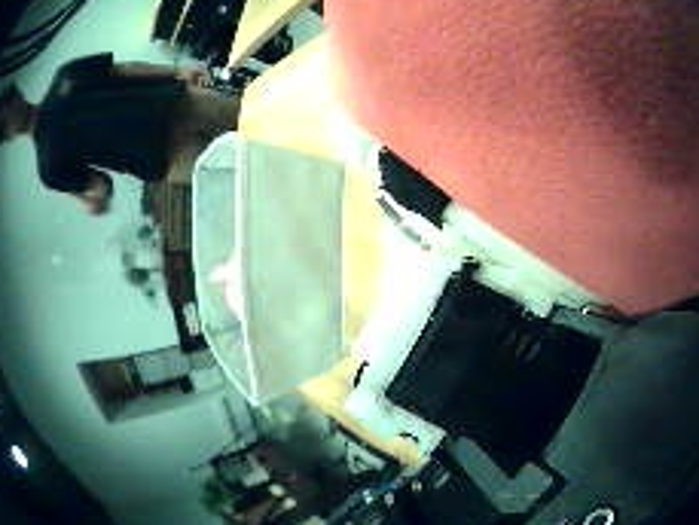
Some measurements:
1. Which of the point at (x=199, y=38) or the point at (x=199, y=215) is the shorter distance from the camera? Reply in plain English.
It's the point at (x=199, y=215).
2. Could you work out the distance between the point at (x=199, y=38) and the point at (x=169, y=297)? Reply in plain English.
About 263.3 cm, straight-line.
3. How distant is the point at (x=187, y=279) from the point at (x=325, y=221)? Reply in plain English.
They're about 234.0 cm apart.
